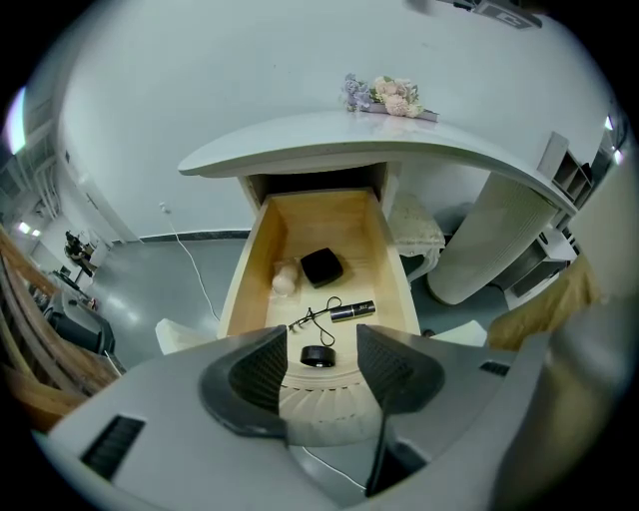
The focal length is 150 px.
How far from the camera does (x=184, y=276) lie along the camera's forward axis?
0.997 m

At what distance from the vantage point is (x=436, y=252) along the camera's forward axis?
1.667 feet

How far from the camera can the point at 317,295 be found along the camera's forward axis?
26.6 cm

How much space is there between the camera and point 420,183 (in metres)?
0.632

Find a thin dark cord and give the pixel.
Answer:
[312,318]

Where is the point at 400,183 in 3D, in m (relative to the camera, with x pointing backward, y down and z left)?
(-0.649, -0.355, -0.397)

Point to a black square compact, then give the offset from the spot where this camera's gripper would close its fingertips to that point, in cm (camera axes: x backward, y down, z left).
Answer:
(322, 266), offset (-17.3, -3.1, 0.3)

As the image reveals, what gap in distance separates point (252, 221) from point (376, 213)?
996 mm

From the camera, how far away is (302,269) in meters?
0.298

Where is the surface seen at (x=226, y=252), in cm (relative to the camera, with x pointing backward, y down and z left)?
(-111.0, -2.4, 76.6)

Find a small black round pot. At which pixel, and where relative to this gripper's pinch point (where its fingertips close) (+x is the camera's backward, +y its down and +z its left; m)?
(318, 356), offset (-0.073, 0.086, 0.011)

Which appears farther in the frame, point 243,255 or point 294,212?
point 294,212

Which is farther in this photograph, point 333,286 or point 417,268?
point 417,268

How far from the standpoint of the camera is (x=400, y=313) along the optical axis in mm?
152

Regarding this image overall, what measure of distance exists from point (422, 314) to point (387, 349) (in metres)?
0.917

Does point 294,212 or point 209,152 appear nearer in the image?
point 209,152

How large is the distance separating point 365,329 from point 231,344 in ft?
0.242

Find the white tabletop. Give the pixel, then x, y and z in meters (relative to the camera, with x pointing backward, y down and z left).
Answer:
(330, 134), at (-0.117, -0.112, -0.010)

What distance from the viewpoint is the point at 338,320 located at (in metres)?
0.236

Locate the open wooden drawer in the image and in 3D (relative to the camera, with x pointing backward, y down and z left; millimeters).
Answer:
(262,258), at (-248, 7, 99)

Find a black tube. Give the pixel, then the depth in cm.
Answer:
[353,310], 23.8 cm

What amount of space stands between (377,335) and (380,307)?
0.171m

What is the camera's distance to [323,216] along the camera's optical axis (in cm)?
33.6
